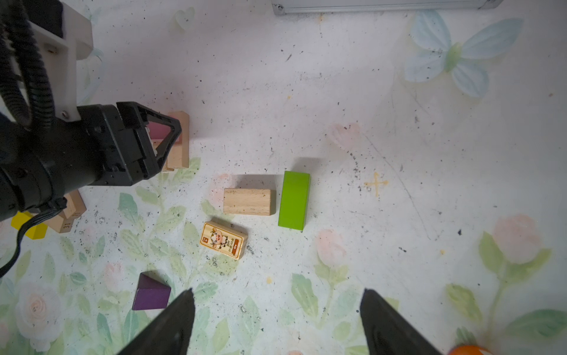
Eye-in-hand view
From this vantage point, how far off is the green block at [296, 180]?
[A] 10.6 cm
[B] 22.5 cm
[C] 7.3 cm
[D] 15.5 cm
B
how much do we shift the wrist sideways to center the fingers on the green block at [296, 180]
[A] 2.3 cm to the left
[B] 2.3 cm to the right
B
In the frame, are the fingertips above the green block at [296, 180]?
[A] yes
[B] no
B
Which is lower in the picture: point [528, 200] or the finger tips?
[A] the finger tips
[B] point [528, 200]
A
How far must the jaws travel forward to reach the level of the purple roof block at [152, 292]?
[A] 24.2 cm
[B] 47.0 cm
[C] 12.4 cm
C
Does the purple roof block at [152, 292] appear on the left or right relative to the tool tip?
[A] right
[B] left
B
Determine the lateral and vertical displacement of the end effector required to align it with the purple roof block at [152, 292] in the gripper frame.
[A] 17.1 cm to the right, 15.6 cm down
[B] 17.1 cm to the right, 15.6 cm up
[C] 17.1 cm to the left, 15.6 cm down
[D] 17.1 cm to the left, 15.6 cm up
C
